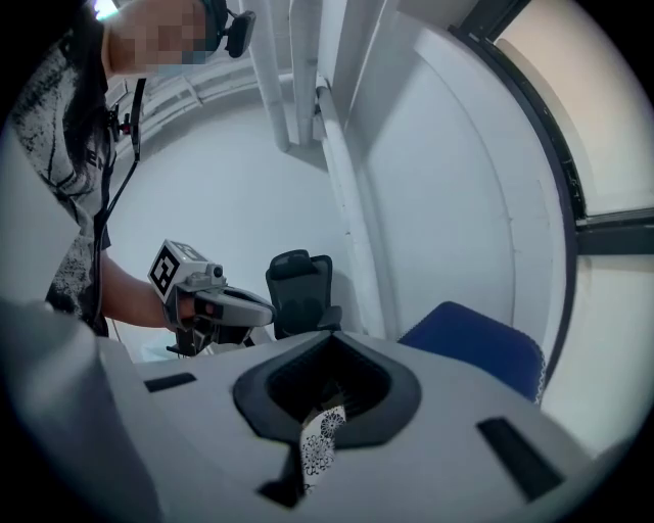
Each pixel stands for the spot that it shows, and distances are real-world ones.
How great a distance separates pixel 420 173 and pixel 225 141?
5.554 ft

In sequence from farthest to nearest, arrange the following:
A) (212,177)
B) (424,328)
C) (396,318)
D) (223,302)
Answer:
(212,177)
(396,318)
(424,328)
(223,302)

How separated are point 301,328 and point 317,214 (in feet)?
2.877

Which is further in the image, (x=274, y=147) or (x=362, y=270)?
(x=274, y=147)

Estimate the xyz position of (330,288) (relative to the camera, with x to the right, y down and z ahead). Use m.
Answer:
(0.008, 0.197, 0.998)

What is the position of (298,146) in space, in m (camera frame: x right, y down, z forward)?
(-0.270, -0.996, 1.184)

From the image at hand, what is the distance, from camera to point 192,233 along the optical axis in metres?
1.121

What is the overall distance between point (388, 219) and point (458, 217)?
1.439 feet

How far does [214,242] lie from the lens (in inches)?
45.17

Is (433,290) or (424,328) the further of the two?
(433,290)

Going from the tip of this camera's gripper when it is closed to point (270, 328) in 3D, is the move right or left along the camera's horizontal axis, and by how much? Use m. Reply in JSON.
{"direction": "left", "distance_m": 0.477}

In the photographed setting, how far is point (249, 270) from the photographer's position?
1186 mm

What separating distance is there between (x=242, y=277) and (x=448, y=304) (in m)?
1.331

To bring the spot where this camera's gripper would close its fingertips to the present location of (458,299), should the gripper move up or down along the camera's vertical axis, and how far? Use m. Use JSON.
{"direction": "down", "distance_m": 0.088}

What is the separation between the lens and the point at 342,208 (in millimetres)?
841

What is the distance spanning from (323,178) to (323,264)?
0.740 metres

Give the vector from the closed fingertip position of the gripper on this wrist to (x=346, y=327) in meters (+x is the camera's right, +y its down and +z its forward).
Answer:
(0.162, 0.552, 1.179)

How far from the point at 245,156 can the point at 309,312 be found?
1.425m

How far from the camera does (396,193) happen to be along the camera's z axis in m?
0.664

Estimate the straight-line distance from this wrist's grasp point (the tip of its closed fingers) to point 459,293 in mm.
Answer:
546

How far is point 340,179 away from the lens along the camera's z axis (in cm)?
71.3

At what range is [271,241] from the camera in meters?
1.199

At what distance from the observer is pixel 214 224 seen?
1141 mm

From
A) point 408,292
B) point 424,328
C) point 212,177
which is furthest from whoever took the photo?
point 212,177

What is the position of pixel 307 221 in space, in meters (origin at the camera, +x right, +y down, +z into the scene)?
(-0.180, -0.304, 1.223)

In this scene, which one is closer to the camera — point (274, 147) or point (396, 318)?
point (396, 318)

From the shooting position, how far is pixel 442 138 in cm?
32.4
